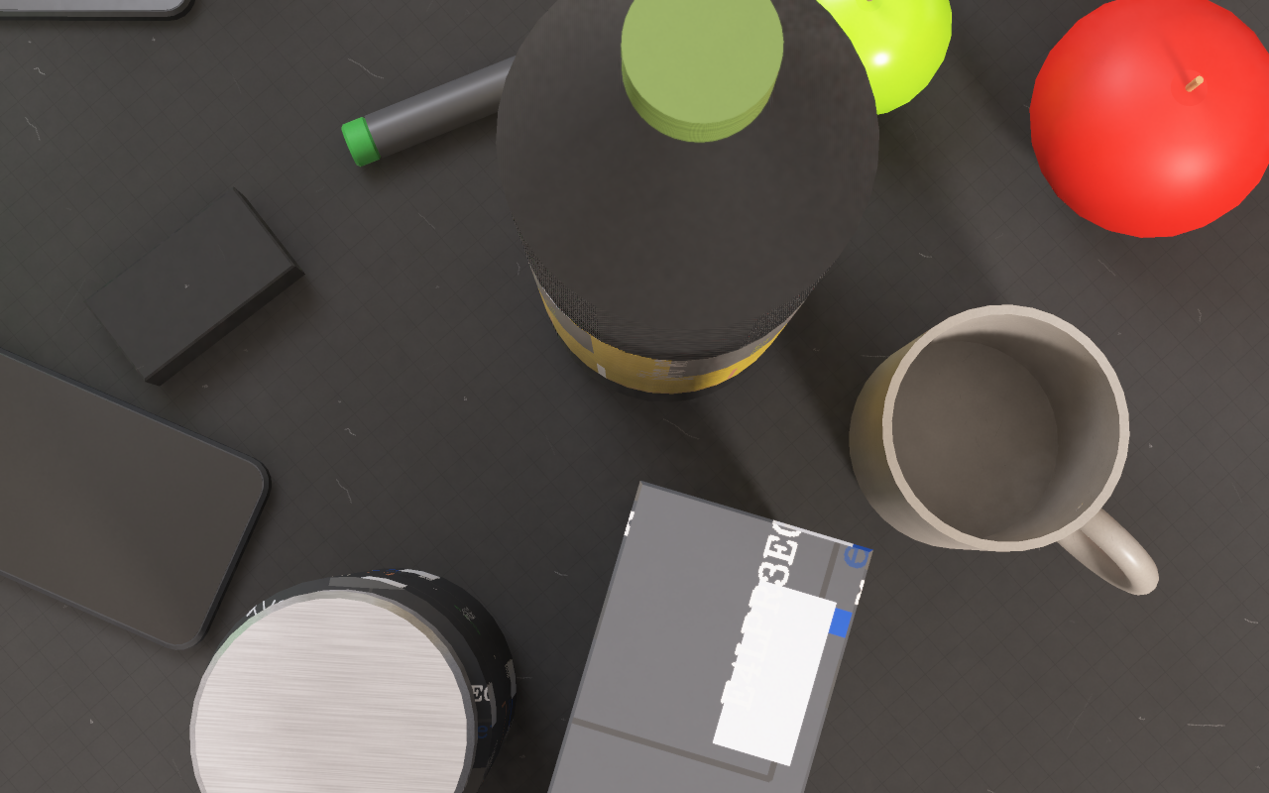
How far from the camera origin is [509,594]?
2.054 feet

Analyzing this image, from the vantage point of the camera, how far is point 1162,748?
62.3 centimetres

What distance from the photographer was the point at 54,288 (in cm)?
63.4

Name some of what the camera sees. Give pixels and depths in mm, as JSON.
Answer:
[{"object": "marker", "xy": [426, 114], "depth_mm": 623}]

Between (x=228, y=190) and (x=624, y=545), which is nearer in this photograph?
(x=624, y=545)

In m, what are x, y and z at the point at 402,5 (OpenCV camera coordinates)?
(-0.085, -0.143, 0.642)

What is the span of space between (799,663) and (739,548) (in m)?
0.03

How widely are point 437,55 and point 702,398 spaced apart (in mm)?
158

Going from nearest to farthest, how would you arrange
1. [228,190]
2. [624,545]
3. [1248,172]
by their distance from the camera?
[624,545]
[1248,172]
[228,190]

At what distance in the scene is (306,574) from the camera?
0.63 metres

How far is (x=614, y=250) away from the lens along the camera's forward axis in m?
0.38

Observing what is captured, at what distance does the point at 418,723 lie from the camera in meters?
0.49

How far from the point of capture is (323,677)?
0.49 meters

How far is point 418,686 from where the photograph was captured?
19.15 inches

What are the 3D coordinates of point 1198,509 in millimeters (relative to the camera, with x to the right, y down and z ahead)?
(202, 41, 629)

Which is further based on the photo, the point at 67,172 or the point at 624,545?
the point at 67,172

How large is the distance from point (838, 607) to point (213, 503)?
0.28 m

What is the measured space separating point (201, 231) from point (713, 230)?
0.30 metres
